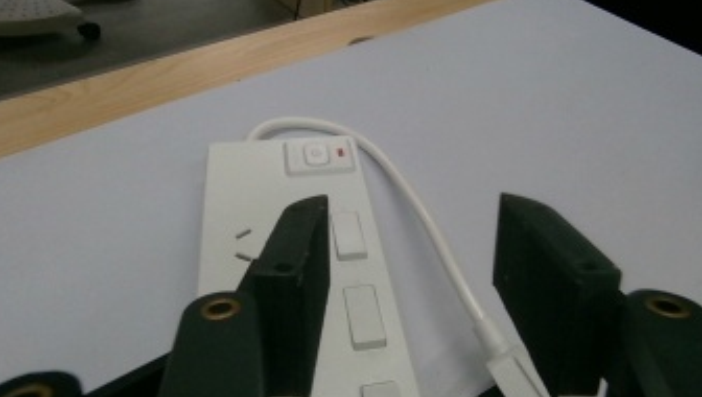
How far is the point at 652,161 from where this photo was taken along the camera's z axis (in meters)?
0.310

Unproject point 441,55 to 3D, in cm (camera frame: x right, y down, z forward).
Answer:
(7.9, -12.4, 39.4)

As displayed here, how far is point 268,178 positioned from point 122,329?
100 mm

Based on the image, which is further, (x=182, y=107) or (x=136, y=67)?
(x=136, y=67)

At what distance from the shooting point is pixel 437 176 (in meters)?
0.289

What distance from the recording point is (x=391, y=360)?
0.180 meters

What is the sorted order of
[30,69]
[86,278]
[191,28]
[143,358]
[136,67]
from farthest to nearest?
[191,28]
[30,69]
[136,67]
[86,278]
[143,358]

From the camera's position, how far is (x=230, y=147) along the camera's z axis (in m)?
0.261

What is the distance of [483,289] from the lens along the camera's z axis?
233mm

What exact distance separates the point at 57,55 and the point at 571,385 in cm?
181.1

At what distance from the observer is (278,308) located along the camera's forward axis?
0.074 metres

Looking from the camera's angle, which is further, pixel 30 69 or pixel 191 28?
pixel 191 28

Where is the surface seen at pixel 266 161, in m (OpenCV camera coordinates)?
(-0.047, -0.020, 0.254)

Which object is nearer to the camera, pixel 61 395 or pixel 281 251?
pixel 61 395

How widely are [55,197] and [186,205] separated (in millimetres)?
74

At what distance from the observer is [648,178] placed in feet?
0.977

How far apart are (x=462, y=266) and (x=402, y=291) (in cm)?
3.8

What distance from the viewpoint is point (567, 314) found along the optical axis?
72mm

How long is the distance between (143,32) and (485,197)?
1.688 m

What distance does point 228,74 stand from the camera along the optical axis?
1.284 ft

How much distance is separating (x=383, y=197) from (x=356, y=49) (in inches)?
6.86

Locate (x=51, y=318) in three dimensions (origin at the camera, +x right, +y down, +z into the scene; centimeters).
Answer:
(-13.8, 5.6, 21.2)

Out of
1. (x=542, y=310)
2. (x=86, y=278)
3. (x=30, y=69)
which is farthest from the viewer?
(x=30, y=69)
